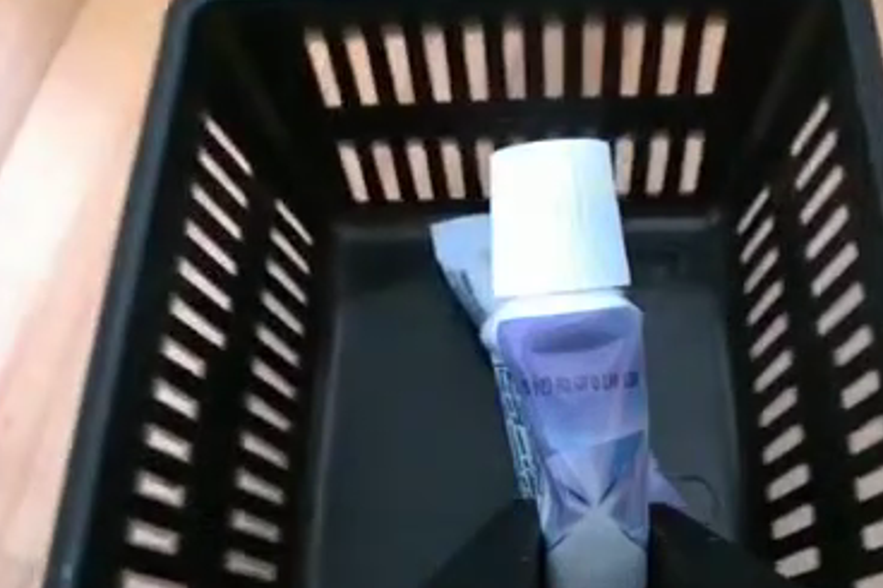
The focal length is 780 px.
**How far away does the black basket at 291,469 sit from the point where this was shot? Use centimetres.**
About 14.5 cm.

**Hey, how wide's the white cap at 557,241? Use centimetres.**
About 1.5 cm.

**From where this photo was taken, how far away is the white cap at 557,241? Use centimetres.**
About 9.1 cm.

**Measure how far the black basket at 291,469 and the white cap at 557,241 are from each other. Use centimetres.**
About 7.9 cm.

